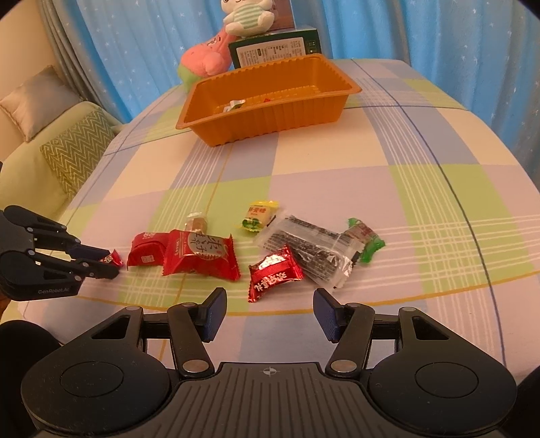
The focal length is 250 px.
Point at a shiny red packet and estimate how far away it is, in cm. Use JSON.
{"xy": [273, 271], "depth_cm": 19.8}
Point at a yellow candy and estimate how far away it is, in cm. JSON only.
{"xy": [258, 215], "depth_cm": 25.2}
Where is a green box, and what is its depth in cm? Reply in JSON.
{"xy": [273, 47], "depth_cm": 45.0}
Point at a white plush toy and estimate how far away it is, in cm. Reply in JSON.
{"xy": [249, 17], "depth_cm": 41.3}
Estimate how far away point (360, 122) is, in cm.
35.3
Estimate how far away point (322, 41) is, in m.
0.622
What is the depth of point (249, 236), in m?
0.253
